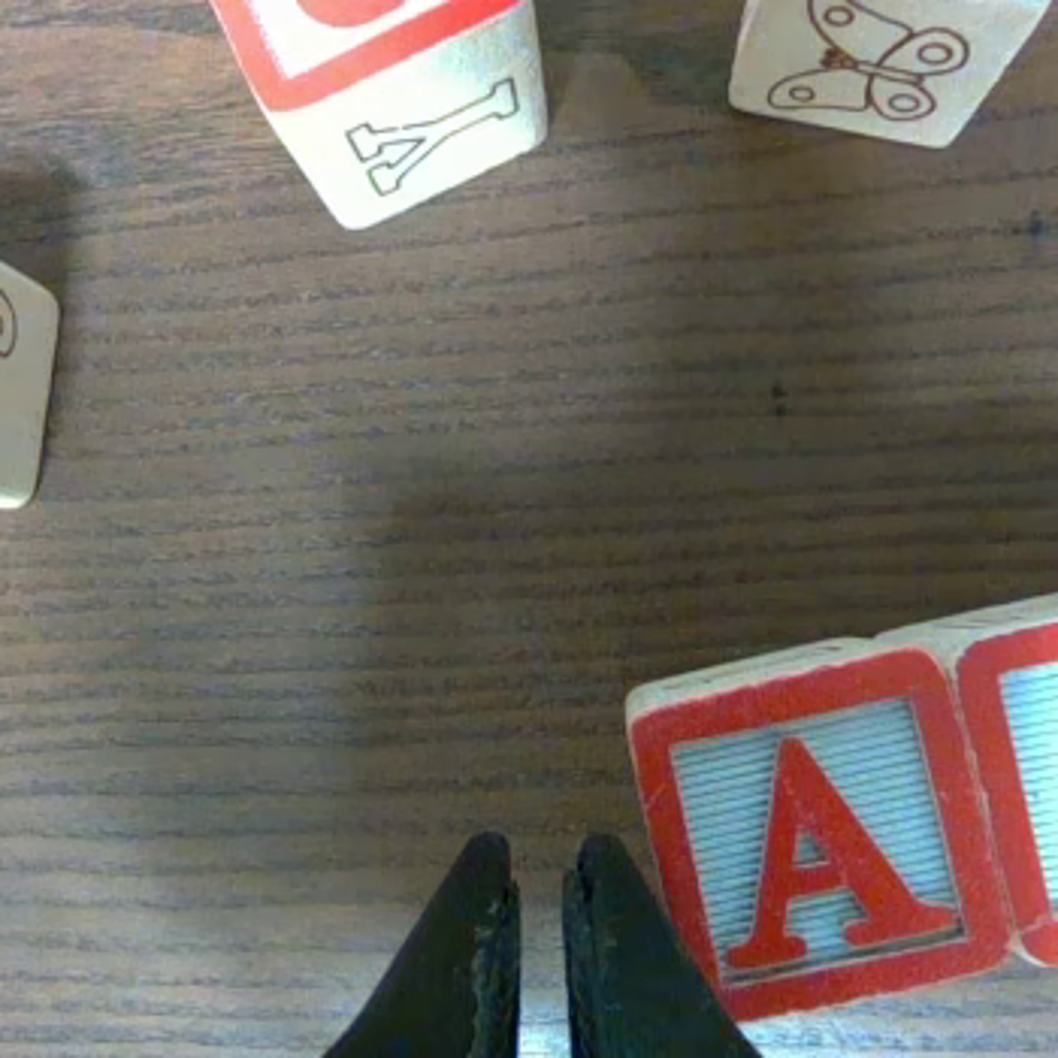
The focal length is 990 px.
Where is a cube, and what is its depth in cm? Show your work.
Location: (811, 799)
Edges: (777, 653), (856, 995)
Apparent size = sqrt((856 - 777)^2 + (995 - 653)^2) = 351 px
True size ≈ 3.1 cm
Distance = focal length * true size / apparent size = 990 * 3.1 / 351 = 8.7 cm
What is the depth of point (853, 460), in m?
0.121
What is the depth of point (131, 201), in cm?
13.1
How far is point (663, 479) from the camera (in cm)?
12.3
